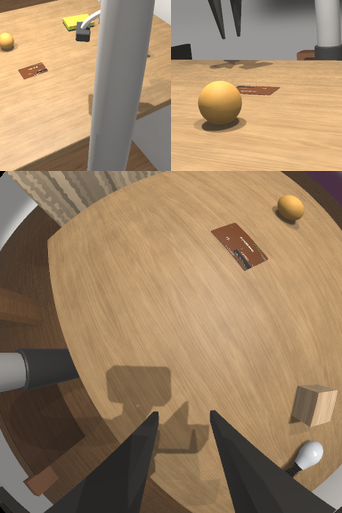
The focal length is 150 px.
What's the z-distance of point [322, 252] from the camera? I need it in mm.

163

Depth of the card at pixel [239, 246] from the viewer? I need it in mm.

185

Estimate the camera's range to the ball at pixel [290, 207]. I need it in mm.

138

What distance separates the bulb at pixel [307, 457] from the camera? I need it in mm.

123

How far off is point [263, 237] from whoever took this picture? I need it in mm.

181

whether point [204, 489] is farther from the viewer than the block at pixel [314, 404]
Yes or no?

Yes.

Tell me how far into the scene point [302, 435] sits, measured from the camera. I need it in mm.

159

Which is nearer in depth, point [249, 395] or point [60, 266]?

point [249, 395]

